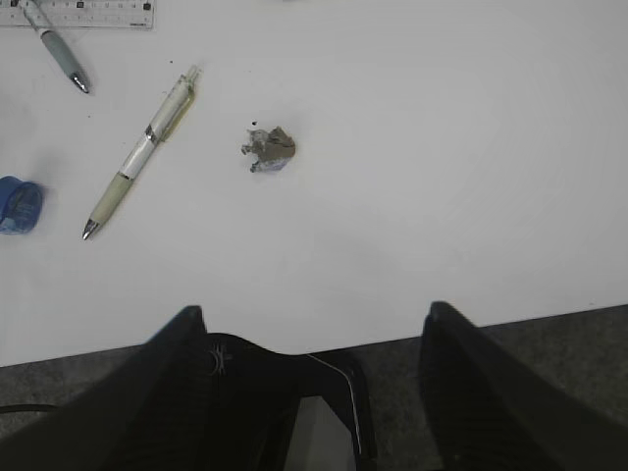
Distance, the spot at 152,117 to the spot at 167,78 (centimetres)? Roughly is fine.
Approximately 3 cm.
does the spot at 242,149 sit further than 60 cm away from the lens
no
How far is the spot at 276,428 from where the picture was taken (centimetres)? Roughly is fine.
The camera is 74 cm from the spot at 276,428.
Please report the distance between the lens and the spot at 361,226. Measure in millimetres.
I'd estimate 348 mm.
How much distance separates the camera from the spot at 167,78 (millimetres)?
It's roughly 367 mm from the lens.
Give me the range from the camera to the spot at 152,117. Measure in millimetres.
It's 366 mm away.
